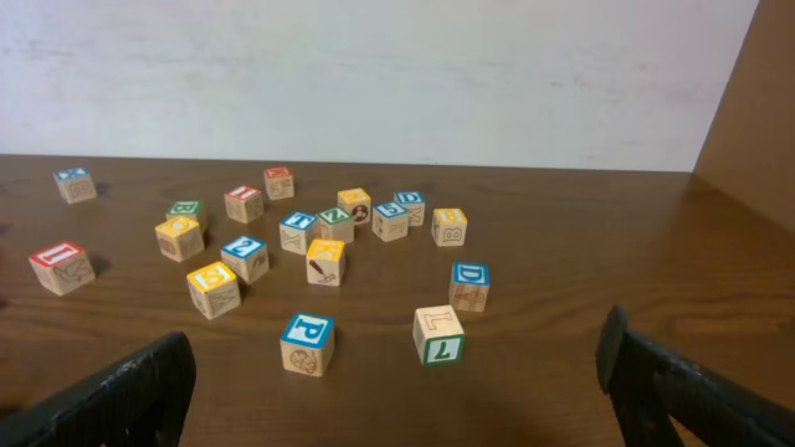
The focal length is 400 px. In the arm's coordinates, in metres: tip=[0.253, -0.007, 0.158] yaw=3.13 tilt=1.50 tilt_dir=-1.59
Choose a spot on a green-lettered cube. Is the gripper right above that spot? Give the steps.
Green-lettered cube: pixel (437, 334)
Going straight down, the gripper lands: below the picture
Gap right in the picture: about 0.035 m
Gap up in the picture: about 0.147 m
Picture right, in the arm's axes = (cos(yaw), sin(yaw)) = (cos(3.13), sin(3.13)) = (-1.000, 0.012)
Picture up, in the arm's axes = (-sin(yaw), cos(yaw)) = (-0.012, -1.000)
Move = gap right * picture right + gap up * picture up = 0.035 * (-1.000, 0.012) + 0.147 * (-0.012, -1.000) = (-0.037, -0.147) m
Target = tip + move = (0.253, -0.007) + (-0.037, -0.147) = (0.216, -0.154) m
Length of the move = sqrt((-0.037)^2 + (-0.147)^2) = 0.152 m
Lined up (within 0.02 m)? 0.152 >= 0.02, so no
